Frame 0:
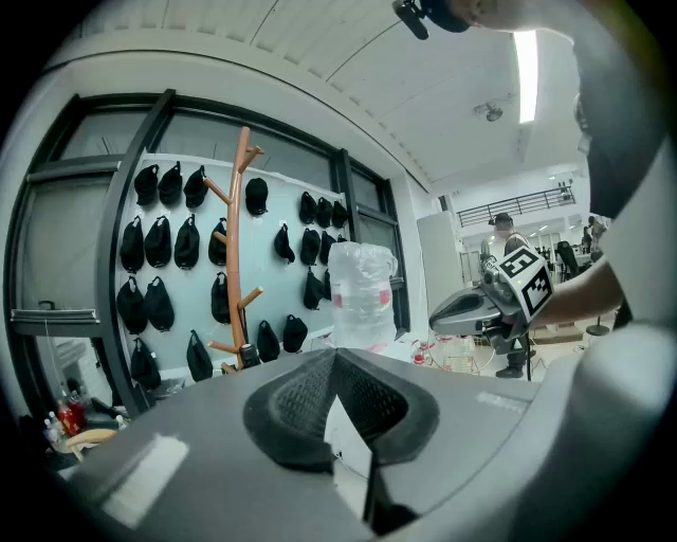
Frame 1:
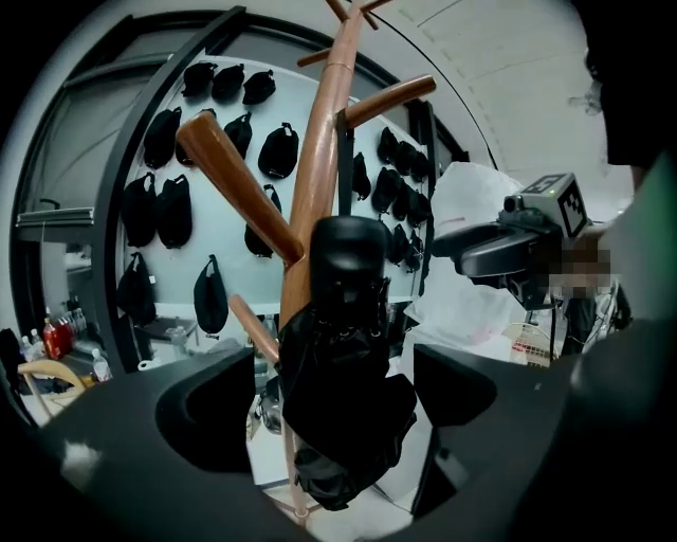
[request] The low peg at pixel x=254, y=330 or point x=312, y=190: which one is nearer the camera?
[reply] That would be point x=312, y=190.
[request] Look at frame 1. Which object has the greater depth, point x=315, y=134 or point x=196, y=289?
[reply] Point x=196, y=289 is deeper.
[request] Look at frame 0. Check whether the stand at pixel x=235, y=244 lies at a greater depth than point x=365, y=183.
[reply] no
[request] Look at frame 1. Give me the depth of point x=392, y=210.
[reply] I'd estimate 3.0 ft.
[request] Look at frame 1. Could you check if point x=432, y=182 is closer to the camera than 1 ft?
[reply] no
